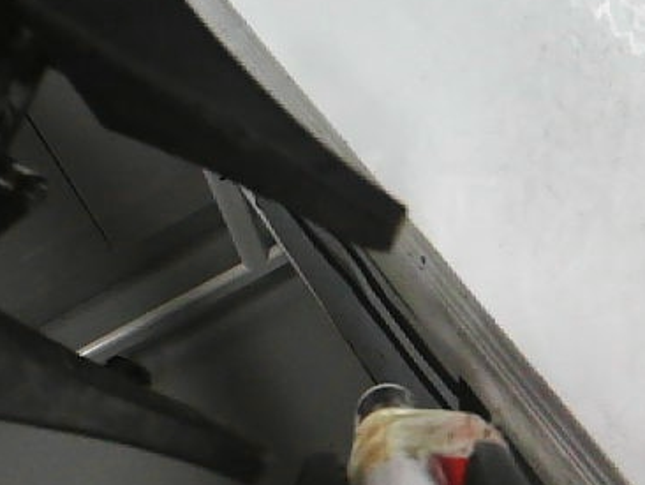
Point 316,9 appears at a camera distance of 337 millimeters.
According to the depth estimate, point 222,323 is 1323 millimeters from the camera.
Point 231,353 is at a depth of 1292 millimeters.
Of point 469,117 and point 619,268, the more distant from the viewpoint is point 469,117.
